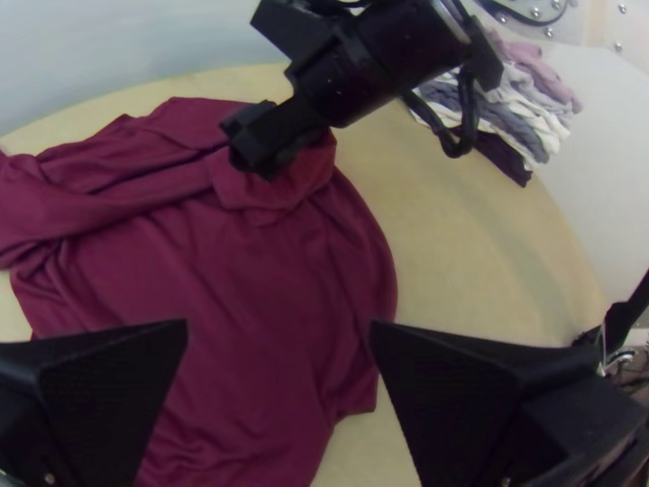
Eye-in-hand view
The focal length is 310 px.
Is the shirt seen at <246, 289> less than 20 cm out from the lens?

no

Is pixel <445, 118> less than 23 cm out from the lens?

no

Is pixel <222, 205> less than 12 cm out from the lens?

no

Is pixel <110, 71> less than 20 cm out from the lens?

no

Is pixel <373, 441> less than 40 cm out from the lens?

yes

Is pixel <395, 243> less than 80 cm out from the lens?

yes

